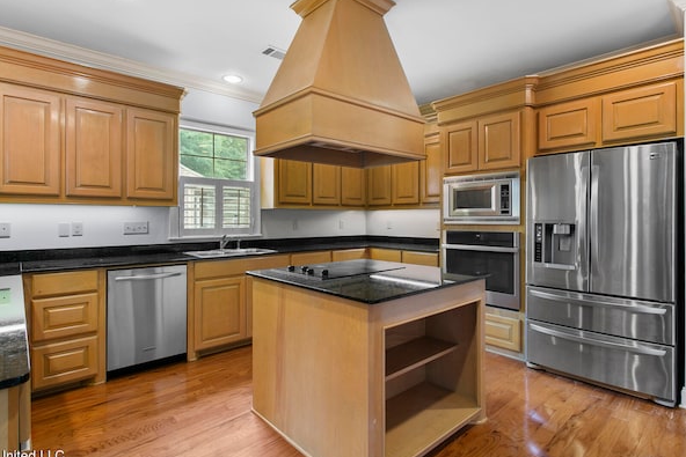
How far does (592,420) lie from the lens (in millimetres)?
2379

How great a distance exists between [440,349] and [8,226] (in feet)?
11.0

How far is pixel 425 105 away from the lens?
449 centimetres

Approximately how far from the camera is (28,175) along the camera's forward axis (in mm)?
2656

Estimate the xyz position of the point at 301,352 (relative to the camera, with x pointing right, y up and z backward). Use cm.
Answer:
(-22, -66, -196)

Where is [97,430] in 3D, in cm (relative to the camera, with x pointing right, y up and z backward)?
(-147, -121, -216)

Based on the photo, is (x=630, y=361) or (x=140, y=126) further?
(x=140, y=126)

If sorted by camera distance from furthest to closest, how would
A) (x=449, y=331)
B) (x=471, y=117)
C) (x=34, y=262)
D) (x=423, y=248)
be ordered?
1. (x=423, y=248)
2. (x=471, y=117)
3. (x=34, y=262)
4. (x=449, y=331)

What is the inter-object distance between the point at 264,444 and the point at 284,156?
1.72 metres

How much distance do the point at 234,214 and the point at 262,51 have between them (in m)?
1.77

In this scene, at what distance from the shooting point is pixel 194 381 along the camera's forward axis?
286 centimetres

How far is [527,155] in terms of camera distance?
128 inches

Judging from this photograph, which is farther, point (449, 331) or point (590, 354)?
point (590, 354)

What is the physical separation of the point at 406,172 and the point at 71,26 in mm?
3575

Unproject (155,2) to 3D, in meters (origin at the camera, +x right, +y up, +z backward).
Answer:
(-1.27, 1.53, -2.48)

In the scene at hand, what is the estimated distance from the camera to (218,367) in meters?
3.14

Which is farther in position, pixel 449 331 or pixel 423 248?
pixel 423 248

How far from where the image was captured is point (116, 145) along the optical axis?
3040 mm

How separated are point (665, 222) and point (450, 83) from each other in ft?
7.90

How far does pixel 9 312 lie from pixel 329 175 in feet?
12.0

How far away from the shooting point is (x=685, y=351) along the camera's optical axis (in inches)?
99.4

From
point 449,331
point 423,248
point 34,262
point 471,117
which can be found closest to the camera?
point 449,331

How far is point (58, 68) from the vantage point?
2752mm
